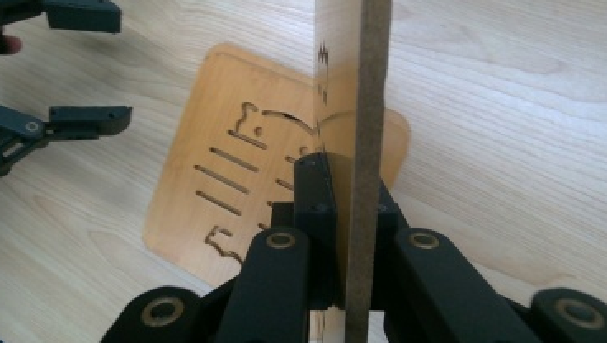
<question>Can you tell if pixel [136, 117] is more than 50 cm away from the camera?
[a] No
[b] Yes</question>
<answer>a</answer>
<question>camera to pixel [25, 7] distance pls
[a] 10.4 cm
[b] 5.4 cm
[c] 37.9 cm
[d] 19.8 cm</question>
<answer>d</answer>
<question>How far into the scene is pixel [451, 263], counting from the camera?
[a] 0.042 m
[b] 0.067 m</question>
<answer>b</answer>
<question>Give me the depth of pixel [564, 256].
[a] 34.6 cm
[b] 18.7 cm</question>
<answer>b</answer>
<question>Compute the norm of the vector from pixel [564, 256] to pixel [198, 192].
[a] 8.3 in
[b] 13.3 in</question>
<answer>a</answer>
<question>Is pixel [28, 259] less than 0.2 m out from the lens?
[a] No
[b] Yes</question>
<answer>a</answer>
